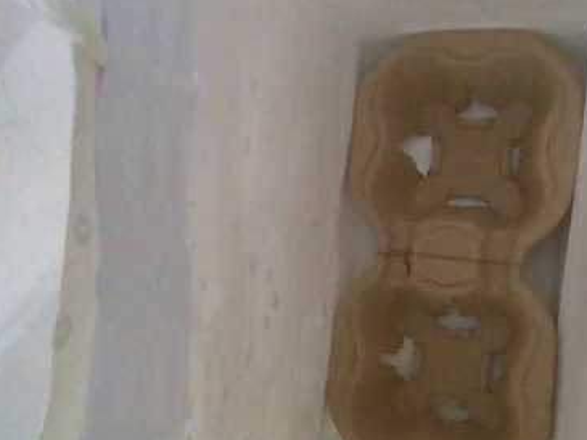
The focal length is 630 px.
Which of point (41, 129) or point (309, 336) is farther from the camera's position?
point (41, 129)

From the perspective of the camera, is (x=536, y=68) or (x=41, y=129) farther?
(x=41, y=129)

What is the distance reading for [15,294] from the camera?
16.58 inches

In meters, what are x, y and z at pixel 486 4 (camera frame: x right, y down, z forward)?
(0.083, -0.093, 0.277)

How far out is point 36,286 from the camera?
1.368ft

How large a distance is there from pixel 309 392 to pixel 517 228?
0.406ft

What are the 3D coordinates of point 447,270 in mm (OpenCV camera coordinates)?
(74, 24, 298)

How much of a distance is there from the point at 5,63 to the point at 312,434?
31.0cm

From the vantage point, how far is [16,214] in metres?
0.422

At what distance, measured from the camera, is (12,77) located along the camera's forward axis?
0.425m

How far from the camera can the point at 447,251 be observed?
298 millimetres

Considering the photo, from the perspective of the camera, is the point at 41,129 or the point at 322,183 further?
the point at 41,129

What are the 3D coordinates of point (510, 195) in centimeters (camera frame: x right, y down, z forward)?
(11.5, -1.3, 33.1)

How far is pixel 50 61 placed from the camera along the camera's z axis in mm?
416

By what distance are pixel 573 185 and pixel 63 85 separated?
1.014ft

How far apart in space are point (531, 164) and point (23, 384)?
0.344 m

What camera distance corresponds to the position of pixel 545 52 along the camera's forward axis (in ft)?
0.944

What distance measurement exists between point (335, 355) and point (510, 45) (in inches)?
6.66

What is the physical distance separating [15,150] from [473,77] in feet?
0.956

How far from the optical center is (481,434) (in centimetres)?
30.2

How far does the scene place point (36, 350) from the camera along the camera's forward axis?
1.366 ft
